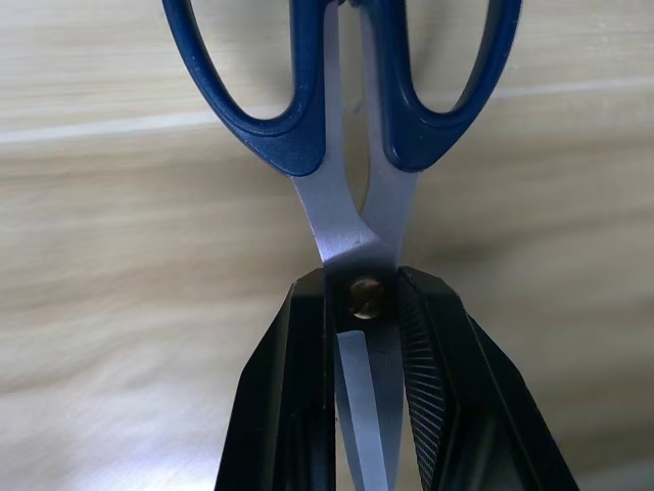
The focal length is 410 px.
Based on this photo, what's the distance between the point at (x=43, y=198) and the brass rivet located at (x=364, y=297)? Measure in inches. ~4.4 inches
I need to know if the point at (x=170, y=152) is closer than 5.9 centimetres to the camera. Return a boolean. false
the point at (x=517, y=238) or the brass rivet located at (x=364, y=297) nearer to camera The brass rivet located at (x=364, y=297) is closest.
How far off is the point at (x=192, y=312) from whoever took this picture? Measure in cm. Roughly 13.4 centimetres.
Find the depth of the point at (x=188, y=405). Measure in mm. The point at (x=188, y=405) sits about 132 millimetres away.
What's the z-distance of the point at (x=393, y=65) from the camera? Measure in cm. Maybe 8.2 centimetres.
